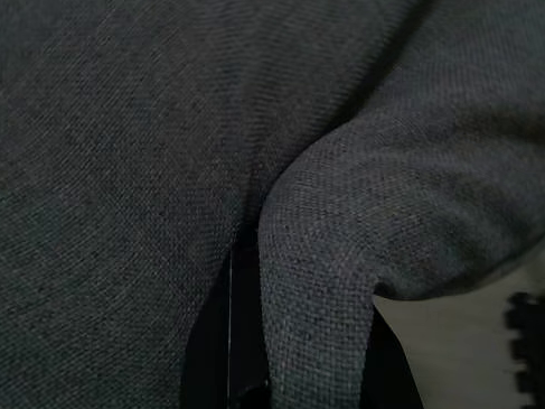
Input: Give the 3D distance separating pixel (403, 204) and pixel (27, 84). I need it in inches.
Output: 2.9 in
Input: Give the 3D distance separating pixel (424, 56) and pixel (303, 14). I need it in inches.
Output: 1.1 in
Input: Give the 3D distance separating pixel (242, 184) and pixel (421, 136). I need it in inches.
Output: 1.5 in
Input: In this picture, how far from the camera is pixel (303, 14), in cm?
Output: 9.9 cm
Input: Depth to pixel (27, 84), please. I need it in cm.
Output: 8.2 cm
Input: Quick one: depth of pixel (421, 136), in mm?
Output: 92 mm
